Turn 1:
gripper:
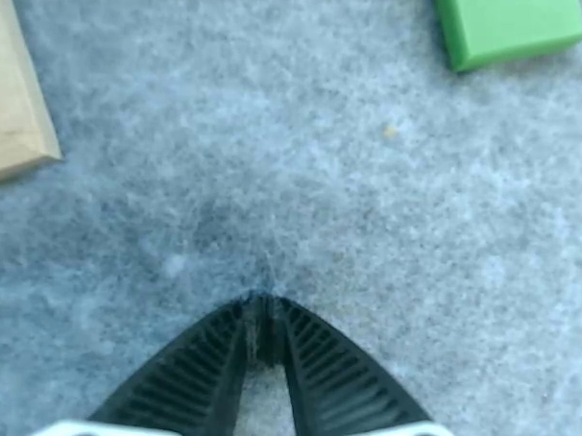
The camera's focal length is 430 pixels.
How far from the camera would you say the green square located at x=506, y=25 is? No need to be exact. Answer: 12 centimeters.
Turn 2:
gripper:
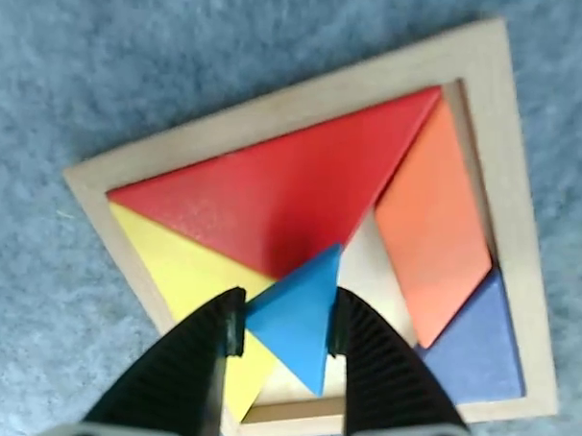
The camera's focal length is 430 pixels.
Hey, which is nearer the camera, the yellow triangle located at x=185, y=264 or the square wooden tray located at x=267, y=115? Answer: The square wooden tray.
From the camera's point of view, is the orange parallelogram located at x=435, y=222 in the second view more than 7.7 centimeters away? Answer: Yes.
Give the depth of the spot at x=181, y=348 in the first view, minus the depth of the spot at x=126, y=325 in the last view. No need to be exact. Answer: -7 centimeters.
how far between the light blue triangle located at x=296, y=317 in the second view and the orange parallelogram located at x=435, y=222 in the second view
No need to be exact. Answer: 4 centimeters.
